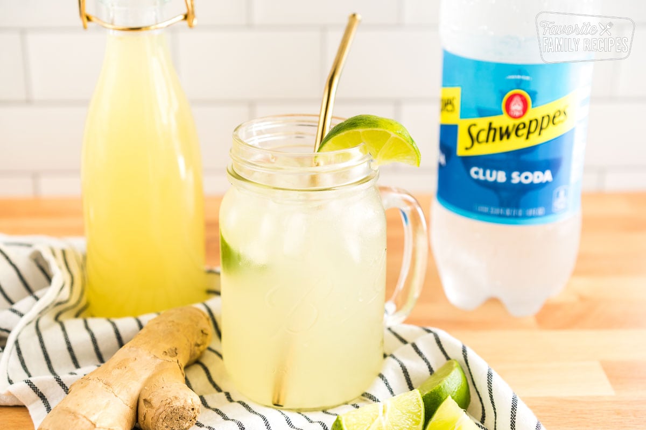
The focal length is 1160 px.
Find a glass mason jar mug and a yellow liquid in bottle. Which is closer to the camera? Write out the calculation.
Glass mason jar mug: at (307, 265), depth ≈ 54.9 cm
Yellow liquid in bottle: at (142, 184), depth ≈ 61.3 cm
Depths: 54.9 < 61.3
Closer: glass mason jar mug
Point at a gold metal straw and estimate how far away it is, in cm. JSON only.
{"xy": [320, 133], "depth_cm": 55.9}
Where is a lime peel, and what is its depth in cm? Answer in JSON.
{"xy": [375, 139], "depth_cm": 55.3}
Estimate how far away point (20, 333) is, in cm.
60.4
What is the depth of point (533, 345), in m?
0.631
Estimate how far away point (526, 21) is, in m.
0.627
